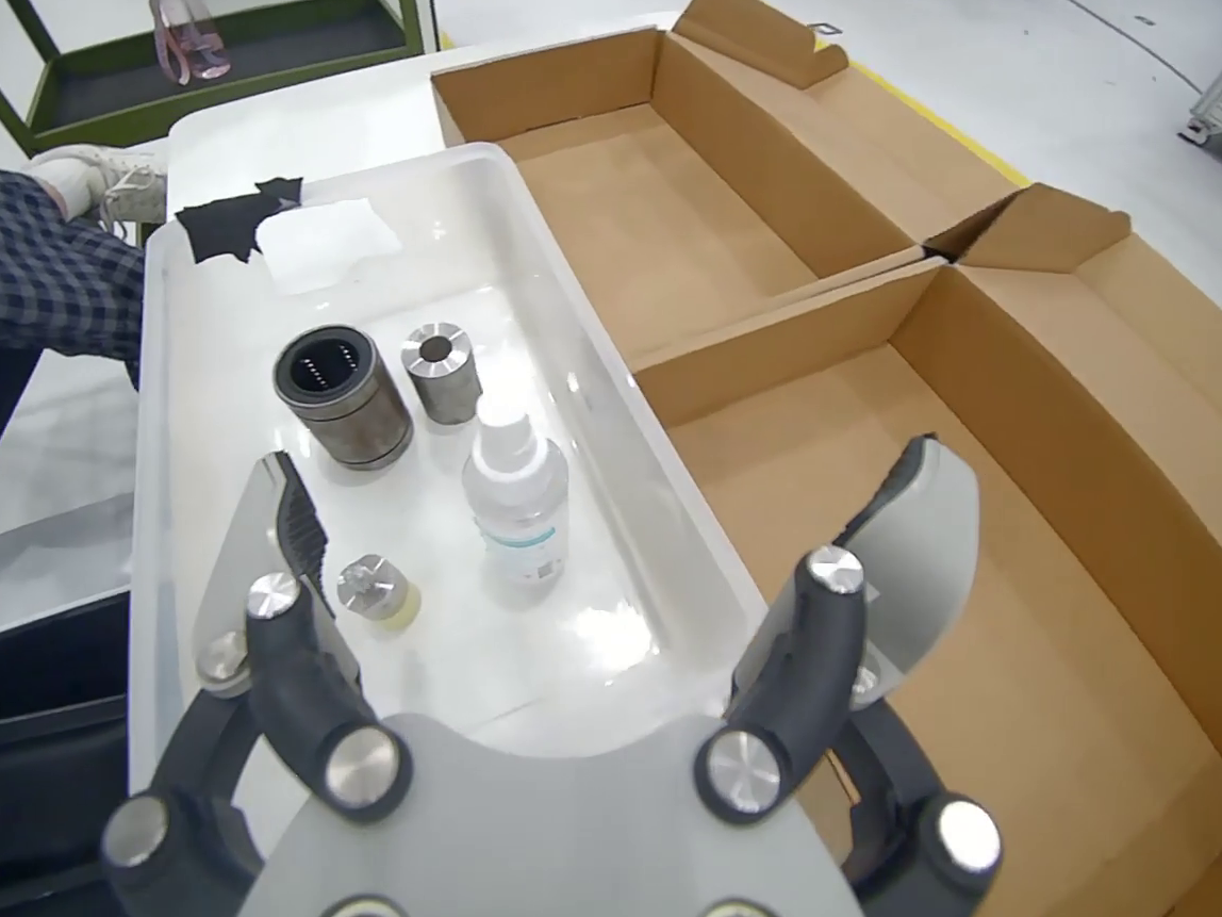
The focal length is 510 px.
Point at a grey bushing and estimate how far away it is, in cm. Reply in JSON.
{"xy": [442, 373], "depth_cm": 27.1}
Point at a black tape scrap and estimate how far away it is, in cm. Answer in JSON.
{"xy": [221, 225], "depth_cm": 27.1}
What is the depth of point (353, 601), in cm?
21.8
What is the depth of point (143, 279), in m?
0.529
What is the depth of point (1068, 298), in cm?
32.4
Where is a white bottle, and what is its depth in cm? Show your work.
Location: (514, 497)
Edge pixels: (467, 500), (566, 500)
Size in pixels = 566 - 467 = 99 px
True size ≈ 3.6 cm
Depth = focal length * true size / size in pixels = 510 * 3.6 / 99 = 18.5 cm
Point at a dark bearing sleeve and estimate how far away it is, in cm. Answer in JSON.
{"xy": [341, 399], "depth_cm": 24.1}
